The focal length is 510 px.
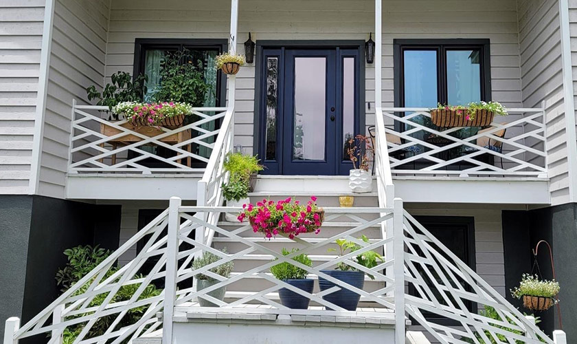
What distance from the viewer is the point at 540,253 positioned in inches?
237

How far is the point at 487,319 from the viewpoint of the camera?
3.82 m

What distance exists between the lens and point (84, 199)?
20.4 feet

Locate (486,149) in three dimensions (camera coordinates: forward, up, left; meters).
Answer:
(5.84, 0.26, -2.28)

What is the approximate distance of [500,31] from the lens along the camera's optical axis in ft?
22.8

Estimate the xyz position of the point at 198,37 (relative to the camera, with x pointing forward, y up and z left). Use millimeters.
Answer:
(7223, 1910, 1285)

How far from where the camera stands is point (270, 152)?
7.03 meters

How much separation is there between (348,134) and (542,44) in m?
2.60

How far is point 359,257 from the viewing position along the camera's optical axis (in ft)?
13.1

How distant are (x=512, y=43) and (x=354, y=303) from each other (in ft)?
16.1

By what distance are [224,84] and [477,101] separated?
3.52 meters

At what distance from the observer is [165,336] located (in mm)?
3588

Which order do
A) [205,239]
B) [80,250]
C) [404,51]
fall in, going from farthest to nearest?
[404,51], [80,250], [205,239]

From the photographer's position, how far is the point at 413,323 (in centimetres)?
661

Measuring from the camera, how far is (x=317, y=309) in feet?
12.7

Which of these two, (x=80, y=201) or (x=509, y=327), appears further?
(x=80, y=201)

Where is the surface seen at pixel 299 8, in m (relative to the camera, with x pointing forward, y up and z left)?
(7.10, 2.28, -0.15)

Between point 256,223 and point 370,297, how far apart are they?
986 millimetres

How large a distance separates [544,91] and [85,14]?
5737 mm

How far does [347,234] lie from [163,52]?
4.69 metres

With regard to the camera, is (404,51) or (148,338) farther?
(404,51)

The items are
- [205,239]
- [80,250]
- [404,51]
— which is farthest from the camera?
[404,51]

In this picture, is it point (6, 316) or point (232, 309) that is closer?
point (232, 309)
